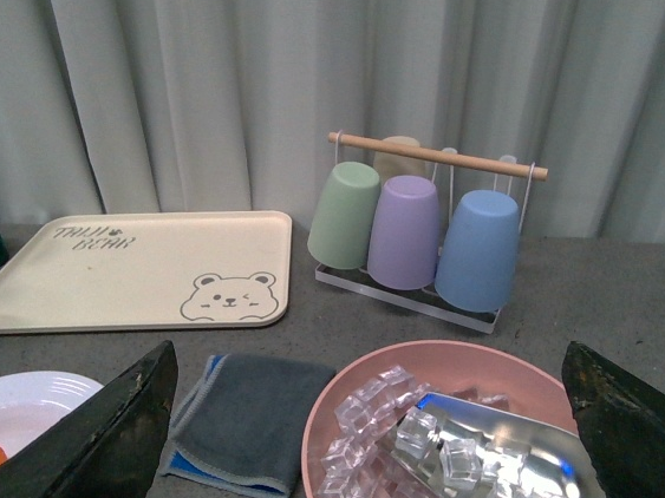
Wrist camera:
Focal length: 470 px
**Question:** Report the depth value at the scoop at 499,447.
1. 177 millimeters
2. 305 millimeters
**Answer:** 2. 305 millimeters

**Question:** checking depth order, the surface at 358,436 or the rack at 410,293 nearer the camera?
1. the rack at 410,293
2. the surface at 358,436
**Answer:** 2. the surface at 358,436

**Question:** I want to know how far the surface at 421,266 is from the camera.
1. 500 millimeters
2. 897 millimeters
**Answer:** 1. 500 millimeters

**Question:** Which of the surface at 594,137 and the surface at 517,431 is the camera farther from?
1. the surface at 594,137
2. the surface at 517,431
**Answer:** 1. the surface at 594,137

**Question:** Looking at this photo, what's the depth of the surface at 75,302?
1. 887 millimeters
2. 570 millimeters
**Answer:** 2. 570 millimeters

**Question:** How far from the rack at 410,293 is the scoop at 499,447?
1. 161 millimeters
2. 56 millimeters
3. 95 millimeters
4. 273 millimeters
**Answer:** 4. 273 millimeters

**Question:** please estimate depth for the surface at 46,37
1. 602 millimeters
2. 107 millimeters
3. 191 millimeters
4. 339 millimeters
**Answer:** 1. 602 millimeters

